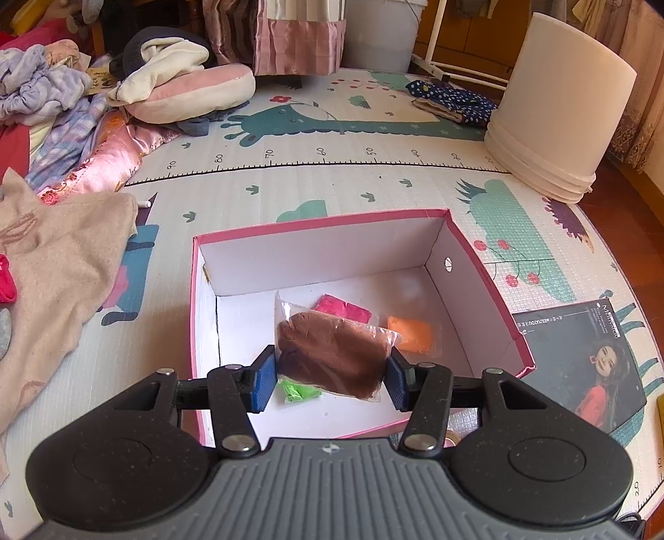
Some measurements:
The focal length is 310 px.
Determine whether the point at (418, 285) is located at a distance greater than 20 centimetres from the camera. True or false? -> True
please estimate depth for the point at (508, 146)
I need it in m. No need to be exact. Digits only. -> 0.58
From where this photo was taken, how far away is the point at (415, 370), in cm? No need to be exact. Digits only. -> 11
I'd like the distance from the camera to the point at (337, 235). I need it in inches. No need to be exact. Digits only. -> 13
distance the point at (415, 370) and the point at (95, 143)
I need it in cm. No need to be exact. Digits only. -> 69
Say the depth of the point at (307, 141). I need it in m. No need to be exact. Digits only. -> 0.60
